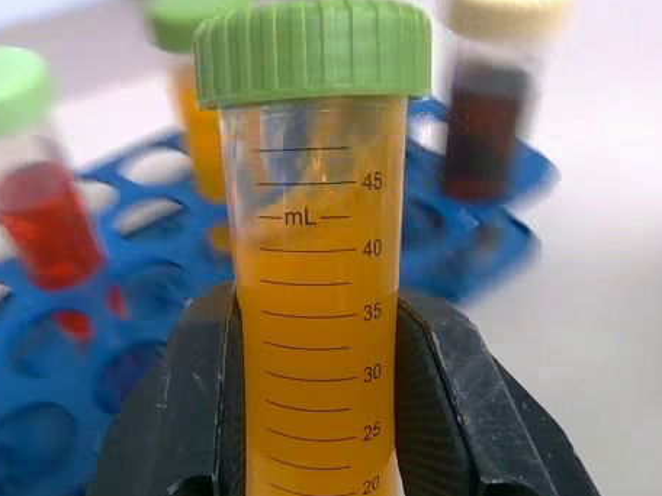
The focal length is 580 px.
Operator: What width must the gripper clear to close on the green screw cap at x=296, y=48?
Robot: about 0.011 meters
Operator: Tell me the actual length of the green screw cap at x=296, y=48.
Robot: about 0.032 meters
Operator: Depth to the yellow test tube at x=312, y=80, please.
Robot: about 0.070 meters
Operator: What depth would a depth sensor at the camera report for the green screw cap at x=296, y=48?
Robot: about 0.070 meters
